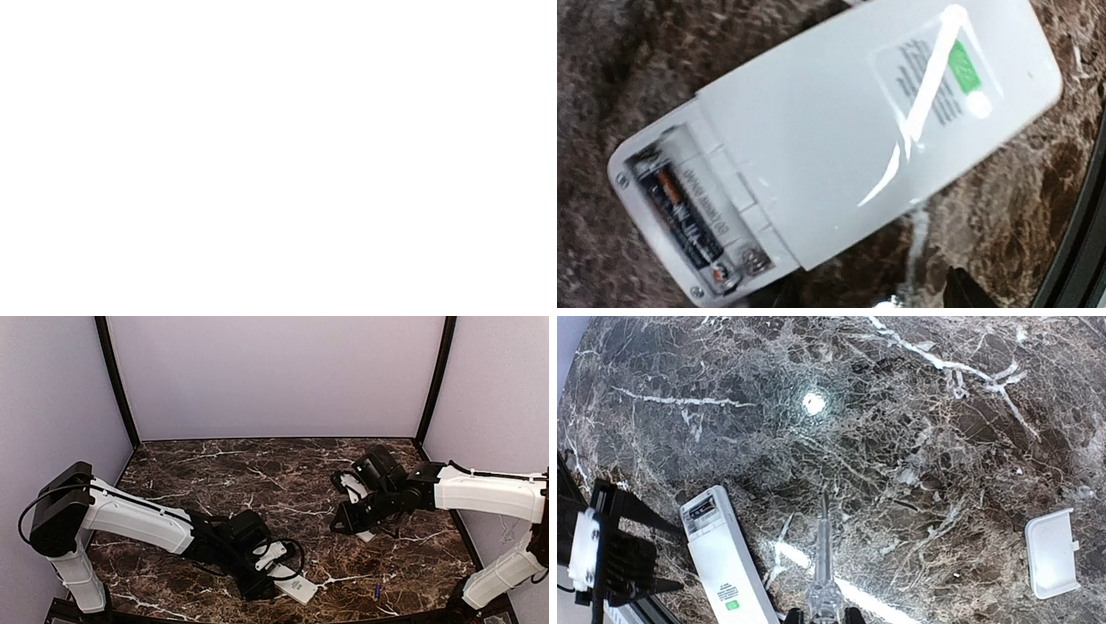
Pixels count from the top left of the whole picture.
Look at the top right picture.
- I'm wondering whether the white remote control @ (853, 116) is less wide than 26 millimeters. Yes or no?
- no
